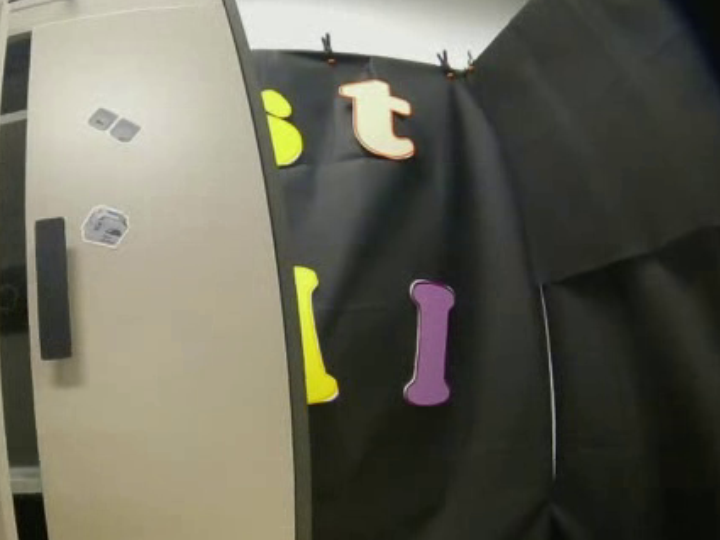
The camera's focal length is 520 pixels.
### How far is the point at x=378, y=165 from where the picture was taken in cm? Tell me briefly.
120.6 cm from the camera.

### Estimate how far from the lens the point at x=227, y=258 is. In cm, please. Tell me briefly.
Maybe 43.7 cm.

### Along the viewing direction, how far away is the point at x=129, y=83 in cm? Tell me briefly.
Roughly 46.3 cm.

